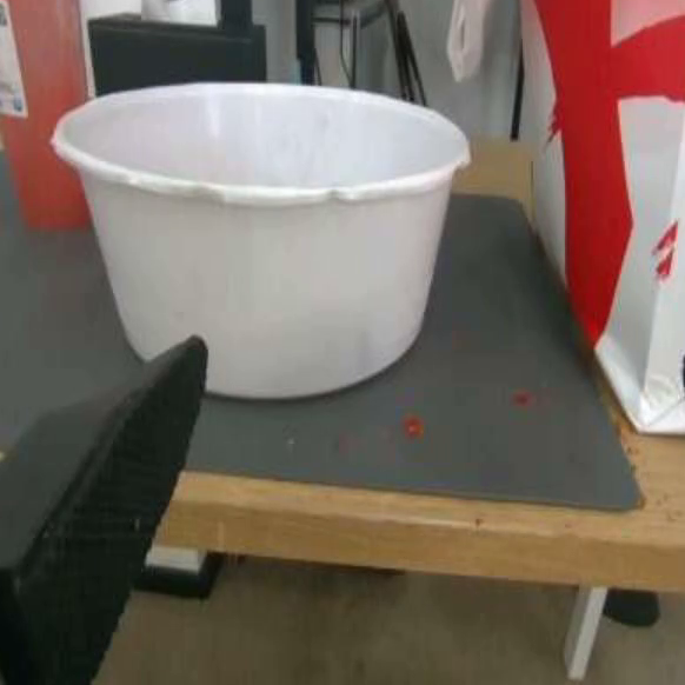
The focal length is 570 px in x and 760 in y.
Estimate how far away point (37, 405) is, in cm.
28.5
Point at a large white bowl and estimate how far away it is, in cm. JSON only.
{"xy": [267, 215], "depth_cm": 24.9}
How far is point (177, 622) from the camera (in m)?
1.208
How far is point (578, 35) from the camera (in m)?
0.313
